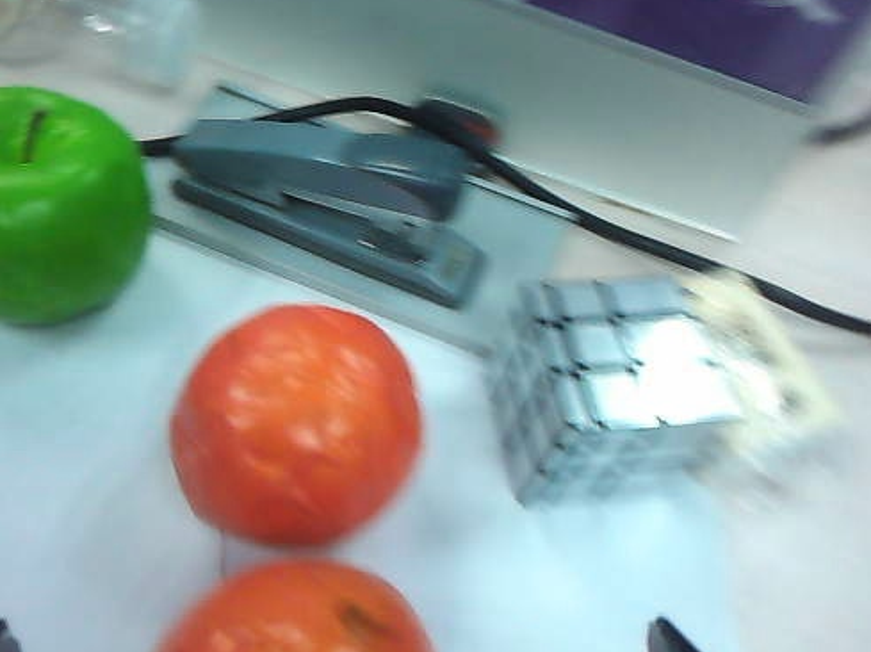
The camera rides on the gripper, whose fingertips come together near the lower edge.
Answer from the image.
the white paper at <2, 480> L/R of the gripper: left
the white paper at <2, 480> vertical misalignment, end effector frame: down: 10.5 cm
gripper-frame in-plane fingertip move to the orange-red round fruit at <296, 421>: left: 2.3 cm / down: 5.6 cm
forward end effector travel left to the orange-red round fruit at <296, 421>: 10.6 cm
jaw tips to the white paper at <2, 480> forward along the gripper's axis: 13.5 cm
